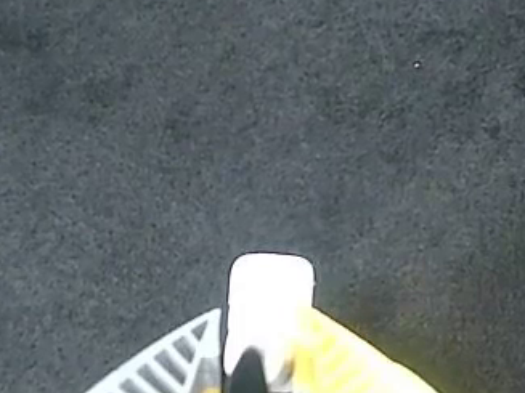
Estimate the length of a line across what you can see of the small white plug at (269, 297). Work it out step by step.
Real size ≈ 2.0 cm
Edges: (264, 359), (274, 254)
Apparent size = √((274 − 264)² + (359 − 254)²) = 105 px
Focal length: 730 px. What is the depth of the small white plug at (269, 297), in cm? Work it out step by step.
Distance = focal length × real size ÷ apparent size = 730 × 2.0 ÷ 105 = 13.9 cm
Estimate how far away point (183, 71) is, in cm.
18.3
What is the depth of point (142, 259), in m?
0.17
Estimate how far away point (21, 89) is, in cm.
18.0
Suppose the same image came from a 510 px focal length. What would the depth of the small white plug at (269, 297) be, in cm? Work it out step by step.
Distance = focal length × real size ÷ apparent size = 510 × 2.0 ÷ 105 = 9.7 cm
